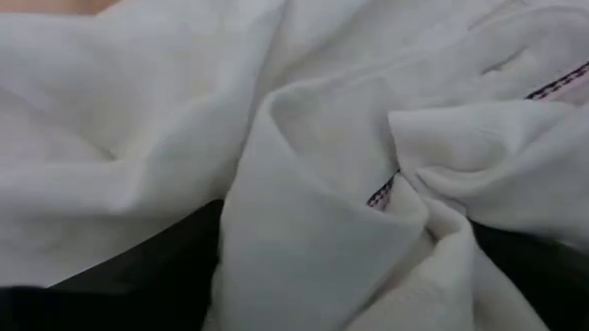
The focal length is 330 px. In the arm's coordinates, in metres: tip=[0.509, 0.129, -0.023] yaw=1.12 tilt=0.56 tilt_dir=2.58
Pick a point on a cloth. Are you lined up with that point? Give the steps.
Cloth: pixel (315, 213)
Going straight down, the gripper lands at: (338, 220)
Error right in the image: about -0.010 m
Error up in the image: about 0.001 m
Image right, in the arm's axes = (cos(yaw), sin(yaw)) = (cos(1.12), sin(1.12)) = (0.436, 0.900)
Image up, in the arm's axes = (-sin(yaw), cos(yaw)) = (-0.900, 0.436)
Move = error right * image right + error up * image up = -0.010 * (0.436, 0.900) + 0.001 * (-0.900, 0.436) = (-0.005, -0.009) m
Goal = tip + move = (0.509, 0.129) + (-0.005, -0.009) = (0.504, 0.120) m
Distance to move = sqrt((-0.005)^2 + (-0.009)^2) = 0.010 m
Lined up (within 0.02 m)? 0.010 < 0.02, so yes
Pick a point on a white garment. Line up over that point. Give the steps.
White garment: pixel (386, 197)
Going straight down, the gripper lands at: (338, 220)
Error right in the image: about 0.009 m
Error up in the image: about 0.006 m
Image right, in the arm's axes = (cos(yaw), sin(yaw)) = (cos(1.12), sin(1.12)) = (0.436, 0.900)
Image up, in the arm's axes = (-sin(yaw), cos(yaw)) = (-0.900, 0.436)
Move = error right * image right + error up * image up = 0.009 * (0.436, 0.900) + 0.006 * (-0.900, 0.436) = (-0.001, 0.011) m
Goal = tip + move = (0.509, 0.129) + (-0.001, 0.011) = (0.508, 0.140) m
Distance to move = sqrt((-0.001)^2 + 0.011^2) = 0.011 m
Lined up before the move (within 0.02 m)? 0.011 < 0.02, so yes
